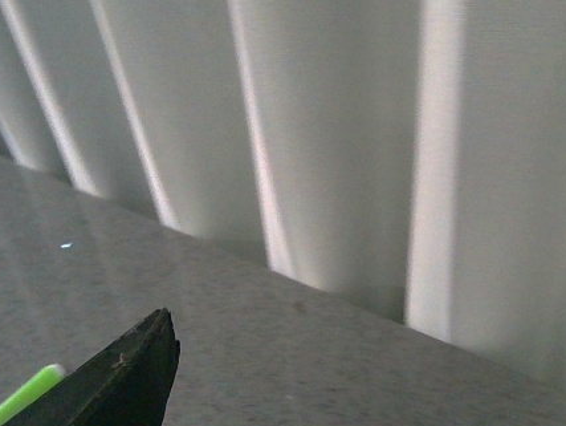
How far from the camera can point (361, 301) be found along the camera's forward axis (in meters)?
0.48

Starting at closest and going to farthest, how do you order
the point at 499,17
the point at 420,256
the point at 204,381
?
the point at 499,17
the point at 420,256
the point at 204,381

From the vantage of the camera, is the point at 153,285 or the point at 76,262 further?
the point at 76,262

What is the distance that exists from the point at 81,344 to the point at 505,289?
33.5cm

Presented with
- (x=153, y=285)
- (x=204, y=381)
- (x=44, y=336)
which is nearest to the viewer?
(x=204, y=381)

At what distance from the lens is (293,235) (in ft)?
1.46

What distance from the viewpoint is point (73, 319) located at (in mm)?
473

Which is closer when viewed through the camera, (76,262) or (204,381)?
(204,381)

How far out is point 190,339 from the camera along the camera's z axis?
1.422 feet

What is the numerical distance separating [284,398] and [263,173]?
17.1cm

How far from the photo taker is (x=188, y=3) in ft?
1.37

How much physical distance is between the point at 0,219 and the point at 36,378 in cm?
28.5

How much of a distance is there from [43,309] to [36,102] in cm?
29.0

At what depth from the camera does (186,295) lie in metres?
0.48

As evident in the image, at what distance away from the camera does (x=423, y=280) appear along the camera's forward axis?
38.1 centimetres

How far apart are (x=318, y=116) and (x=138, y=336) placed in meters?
0.32

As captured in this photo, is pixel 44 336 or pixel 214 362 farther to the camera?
pixel 44 336

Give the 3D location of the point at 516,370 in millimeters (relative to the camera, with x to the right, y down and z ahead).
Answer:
(167, 113, 362)

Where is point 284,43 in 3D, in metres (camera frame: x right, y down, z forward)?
(0.001, -0.114, 0.353)

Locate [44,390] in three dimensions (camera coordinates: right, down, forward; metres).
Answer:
(-0.171, 0.129, 0.401)

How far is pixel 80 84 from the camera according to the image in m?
0.56

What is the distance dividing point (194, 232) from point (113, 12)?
0.727 ft

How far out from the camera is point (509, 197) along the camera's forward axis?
318 mm
